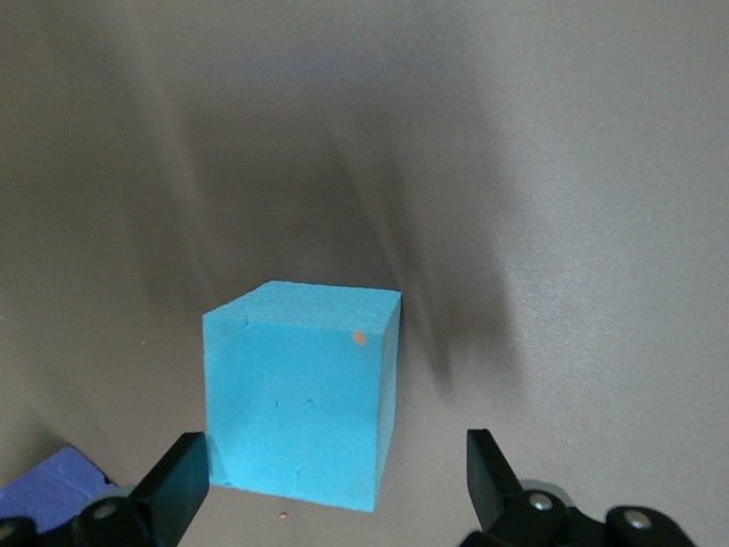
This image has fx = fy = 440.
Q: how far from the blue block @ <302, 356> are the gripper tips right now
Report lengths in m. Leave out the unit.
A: 0.049
